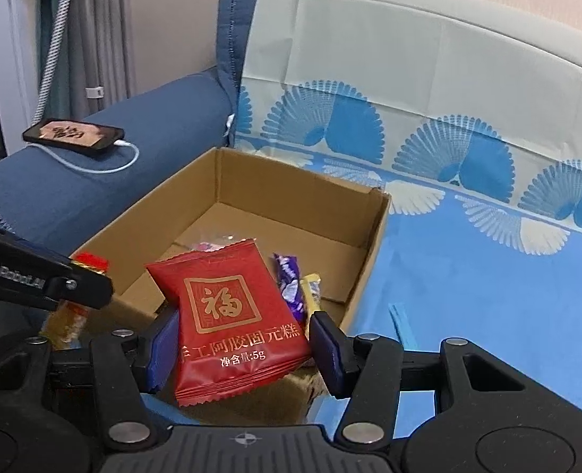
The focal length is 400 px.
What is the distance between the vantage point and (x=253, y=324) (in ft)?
0.474

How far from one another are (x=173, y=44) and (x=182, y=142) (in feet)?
1.961

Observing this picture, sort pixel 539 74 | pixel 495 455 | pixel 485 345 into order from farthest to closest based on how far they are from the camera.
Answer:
pixel 539 74, pixel 485 345, pixel 495 455

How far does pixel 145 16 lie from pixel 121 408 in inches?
51.24

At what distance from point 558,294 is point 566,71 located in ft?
1.510

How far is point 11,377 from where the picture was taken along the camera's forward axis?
2.82 inches

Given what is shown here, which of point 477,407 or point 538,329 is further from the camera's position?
point 538,329

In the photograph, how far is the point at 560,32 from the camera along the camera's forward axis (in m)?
0.619

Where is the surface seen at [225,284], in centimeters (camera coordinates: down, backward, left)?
(1.9, -15.7, 2.6)

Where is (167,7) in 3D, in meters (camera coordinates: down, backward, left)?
(-0.696, -1.020, 0.360)

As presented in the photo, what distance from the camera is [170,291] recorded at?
0.149 meters

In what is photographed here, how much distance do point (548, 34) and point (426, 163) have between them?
1.357 feet

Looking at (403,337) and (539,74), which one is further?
(539,74)

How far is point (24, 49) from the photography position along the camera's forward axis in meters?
0.933

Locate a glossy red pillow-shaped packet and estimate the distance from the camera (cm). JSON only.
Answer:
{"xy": [235, 320], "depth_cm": 14.4}

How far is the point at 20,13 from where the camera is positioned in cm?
86.1

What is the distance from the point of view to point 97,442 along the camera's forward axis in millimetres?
54

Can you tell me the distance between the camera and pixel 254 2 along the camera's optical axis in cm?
78.0
